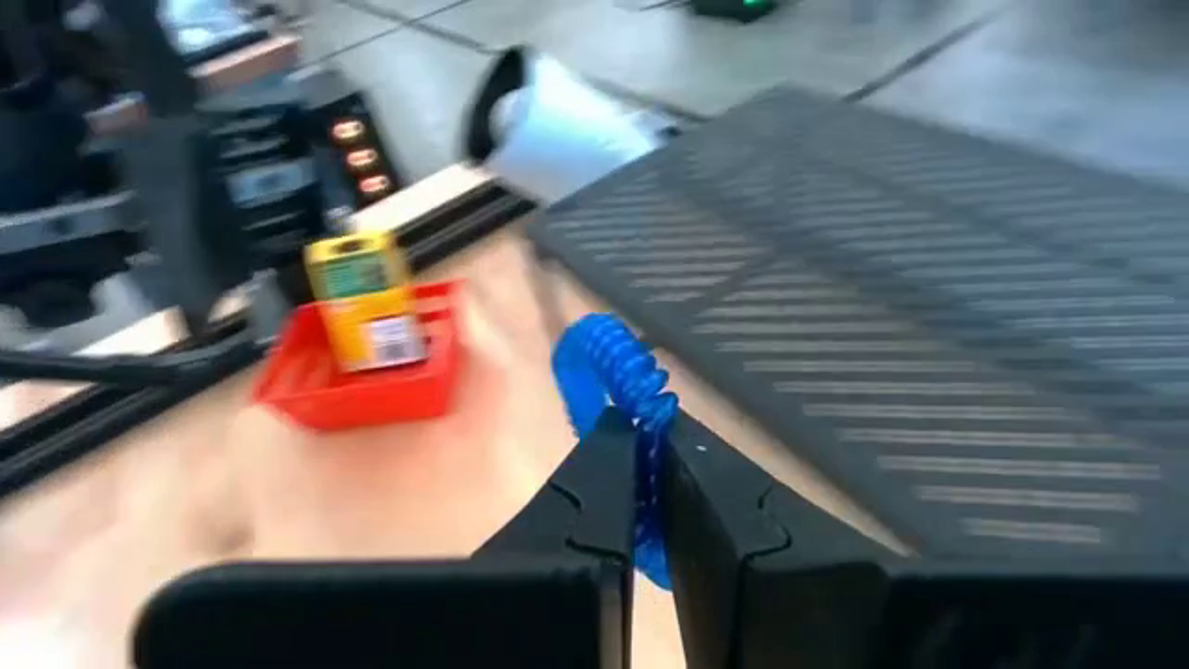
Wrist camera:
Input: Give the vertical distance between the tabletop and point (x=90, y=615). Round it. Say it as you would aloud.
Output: zero inches
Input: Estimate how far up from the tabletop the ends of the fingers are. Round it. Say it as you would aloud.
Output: ten inches
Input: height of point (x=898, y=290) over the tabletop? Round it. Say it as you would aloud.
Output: six inches
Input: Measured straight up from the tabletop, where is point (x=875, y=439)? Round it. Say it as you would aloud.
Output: six inches
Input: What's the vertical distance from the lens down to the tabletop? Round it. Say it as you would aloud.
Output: fourteen inches
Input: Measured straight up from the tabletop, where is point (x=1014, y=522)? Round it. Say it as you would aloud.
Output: six inches
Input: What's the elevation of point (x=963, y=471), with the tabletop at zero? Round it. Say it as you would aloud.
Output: six inches
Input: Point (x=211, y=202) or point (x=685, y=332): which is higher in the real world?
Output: point (x=211, y=202)
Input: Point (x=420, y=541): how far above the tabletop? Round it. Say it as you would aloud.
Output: zero inches
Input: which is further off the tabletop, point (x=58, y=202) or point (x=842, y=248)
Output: point (x=58, y=202)
